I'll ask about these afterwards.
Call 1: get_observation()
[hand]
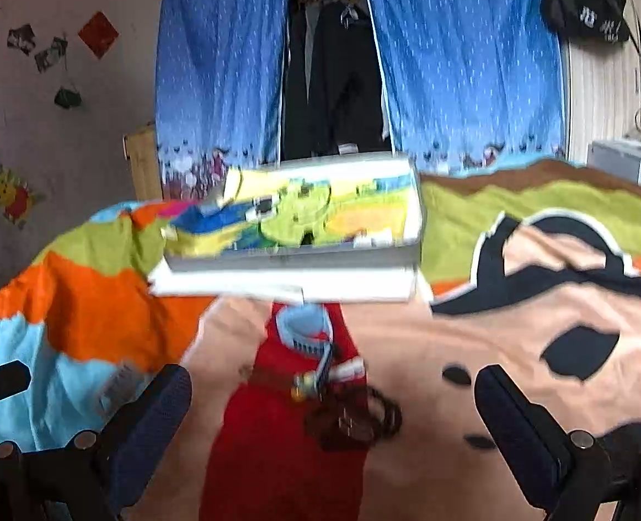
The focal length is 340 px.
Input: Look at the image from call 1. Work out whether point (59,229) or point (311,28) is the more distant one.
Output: Point (59,229), I'd say.
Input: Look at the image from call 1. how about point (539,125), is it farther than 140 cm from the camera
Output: No
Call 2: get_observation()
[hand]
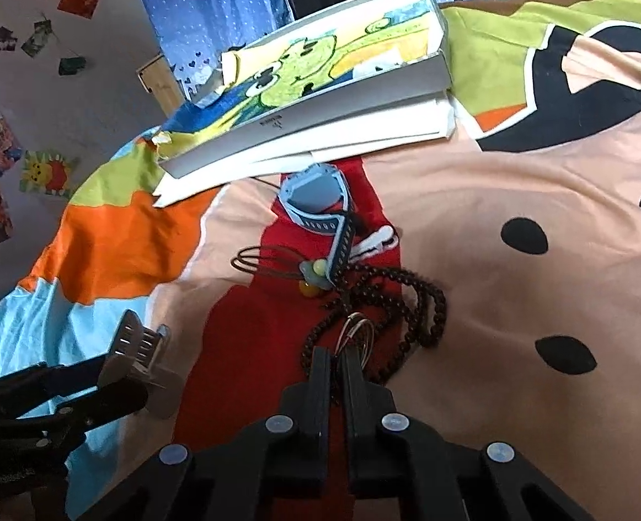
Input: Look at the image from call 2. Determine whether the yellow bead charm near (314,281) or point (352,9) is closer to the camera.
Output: It's the yellow bead charm near (314,281).
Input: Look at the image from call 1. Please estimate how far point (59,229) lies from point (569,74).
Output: I'd say 285.6 cm.
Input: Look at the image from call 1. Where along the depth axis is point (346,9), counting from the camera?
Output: It's about 105.0 cm away.
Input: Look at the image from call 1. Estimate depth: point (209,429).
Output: Roughly 23.1 cm from the viewpoint.
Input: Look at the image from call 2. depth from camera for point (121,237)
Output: I'd say 38.7 cm.
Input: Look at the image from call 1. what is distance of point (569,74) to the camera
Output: About 85.1 cm from the camera.
